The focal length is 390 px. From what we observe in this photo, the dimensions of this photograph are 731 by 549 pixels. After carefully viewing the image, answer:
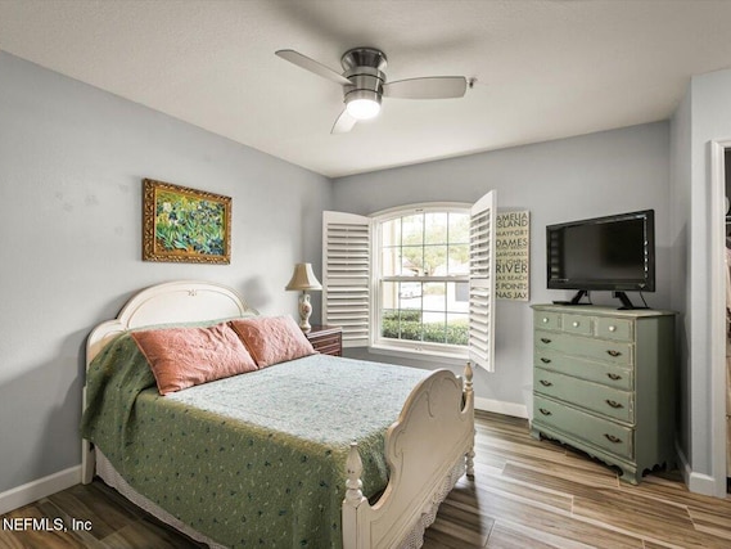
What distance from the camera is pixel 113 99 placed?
2601mm

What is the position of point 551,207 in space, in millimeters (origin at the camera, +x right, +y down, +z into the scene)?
(1666, -597, 3497)

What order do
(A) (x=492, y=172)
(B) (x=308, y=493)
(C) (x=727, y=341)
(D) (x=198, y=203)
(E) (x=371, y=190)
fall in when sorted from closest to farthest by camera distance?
(B) (x=308, y=493) < (C) (x=727, y=341) < (D) (x=198, y=203) < (A) (x=492, y=172) < (E) (x=371, y=190)

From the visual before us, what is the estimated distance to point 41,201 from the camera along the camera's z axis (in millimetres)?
2254

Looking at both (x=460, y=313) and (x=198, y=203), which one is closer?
(x=198, y=203)

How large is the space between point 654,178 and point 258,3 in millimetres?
3108

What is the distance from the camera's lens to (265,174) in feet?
12.5

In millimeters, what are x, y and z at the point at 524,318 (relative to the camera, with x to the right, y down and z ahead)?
(1476, 406, 3622)

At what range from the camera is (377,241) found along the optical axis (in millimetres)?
4553

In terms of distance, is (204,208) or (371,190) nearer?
(204,208)

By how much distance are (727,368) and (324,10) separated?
3.13 metres

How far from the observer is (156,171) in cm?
286

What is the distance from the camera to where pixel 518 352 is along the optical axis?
3.65m

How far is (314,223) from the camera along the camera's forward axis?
176 inches

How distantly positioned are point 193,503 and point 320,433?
724mm

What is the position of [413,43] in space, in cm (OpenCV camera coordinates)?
(25, -120, 202)

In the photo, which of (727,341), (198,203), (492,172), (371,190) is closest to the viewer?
(727,341)

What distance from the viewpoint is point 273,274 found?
12.8 feet

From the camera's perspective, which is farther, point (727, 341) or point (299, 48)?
point (727, 341)

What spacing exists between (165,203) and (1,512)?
2.05 m

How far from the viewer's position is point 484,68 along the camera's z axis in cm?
229

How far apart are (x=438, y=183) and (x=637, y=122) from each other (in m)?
1.73

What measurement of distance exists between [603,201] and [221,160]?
3.27 metres
